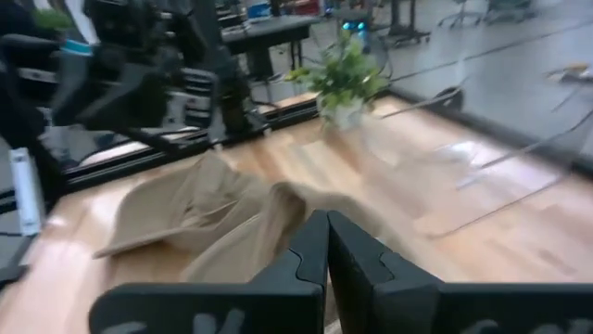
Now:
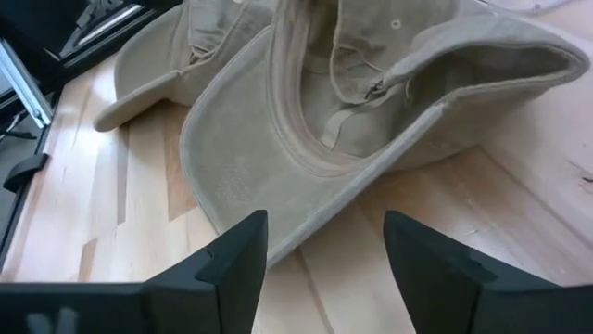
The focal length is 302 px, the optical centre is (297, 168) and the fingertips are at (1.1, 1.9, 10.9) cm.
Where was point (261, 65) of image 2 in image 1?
[247, 241]
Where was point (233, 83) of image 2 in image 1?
[225, 252]
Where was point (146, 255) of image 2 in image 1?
out of view
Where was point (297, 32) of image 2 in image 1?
[277, 222]
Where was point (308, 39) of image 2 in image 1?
[283, 226]
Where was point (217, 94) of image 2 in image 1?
[211, 258]
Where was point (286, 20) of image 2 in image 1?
[270, 213]
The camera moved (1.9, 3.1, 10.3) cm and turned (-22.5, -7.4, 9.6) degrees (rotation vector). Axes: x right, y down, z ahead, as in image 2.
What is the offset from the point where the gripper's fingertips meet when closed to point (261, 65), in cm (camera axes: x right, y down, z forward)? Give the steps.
In image 1: (247, 241)
Lens distortion: small
With the camera's turn undone = (247, 241) rotated by (22.5, 7.4, -9.6) degrees = (290, 125)
Parallax in y = 125 − 65 = 60 px
Pixels from centre = 125 − 168 = -43 px
Depth = (focal length × move down − pixels from centre × move ahead) / parallax = (302 × 3.1 − (-43) × 10.3) / 60 = (936.2 − (-442.9)) / 60 = 1379.1 / 60 = 23.0 cm
Right of the camera = (x − centre x) × depth / focal length = (261 − 297) × 23.0 / 302 = -2.7 cm
Down from the camera = (y − centre y) × depth / focal length = (65 − 168) × 23.0 / 302 = -7.8 cm
Offset = (right, down, depth) − fingertips = (-2.7, -7.8, 23.0) − (1.1, 1.9, 10.9) = (-3.8, -9.7, 12.1) cm
If I closed now, would that point be between the fingertips? no
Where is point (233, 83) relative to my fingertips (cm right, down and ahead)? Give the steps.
In image 1: (225, 252)
Lens distortion: small
With the camera's turn undone = (225, 252) rotated by (22.5, 7.4, -9.6) degrees = (272, 138)
Parallax in y = 138 − 83 = 55 px
Pixels from centre = 138 − 168 = -30 px
Depth = (focal length × move down − pixels from centre × move ahead) / parallax = (302 × 3.1 − (-30) × 10.3) / 55 = (936.2 − (-309)) / 55 = 1245.2 / 55 = 22.6 cm
Right of the camera = (x − centre x) × depth / focal length = (233 − 297) × 22.6 / 302 = -4.8 cm
Down from the camera = (y − centre y) × depth / focal length = (83 − 168) × 22.6 / 302 = -6.4 cm
Offset = (right, down, depth) − fingertips = (-4.8, -6.4, 22.6) − (1.1, 1.9, 10.9) = (-5.9, -8.3, 11.7) cm
If I closed now, would that point be between the fingertips? no
